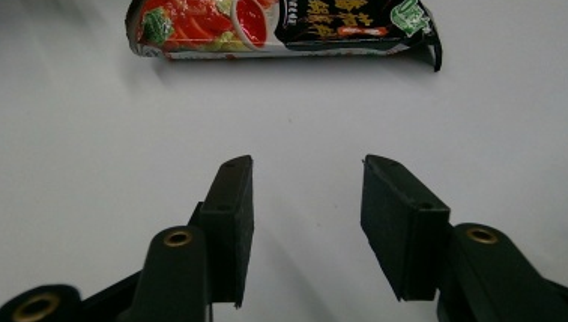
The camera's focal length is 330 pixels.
Of the point at [505, 3] and the point at [166, 100], the lower depth value goes to the point at [166, 100].
From where the picture was taken, the point at [379, 88] is about 21.2 cm away.
The point at [27, 44] is at a depth of 25.3 cm.
The estimated depth of the point at [564, 100] from the camera is 20.1 cm.
The estimated distance from the point at [341, 9] to the point at [519, 0] is 15.7 cm.
The depth of the point at [519, 0] is 27.1 cm.
The z-distance from the camera to the point at [341, 9] is 24.2 cm.
In the real scene, the point at [166, 100] and the point at [564, 100] are separated by 25.0 cm, point to point.
